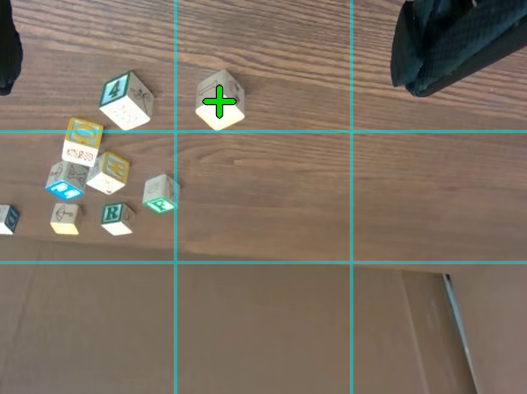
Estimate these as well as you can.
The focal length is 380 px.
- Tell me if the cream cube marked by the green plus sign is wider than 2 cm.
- yes
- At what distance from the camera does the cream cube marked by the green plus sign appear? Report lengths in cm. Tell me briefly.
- Around 28.8 cm.
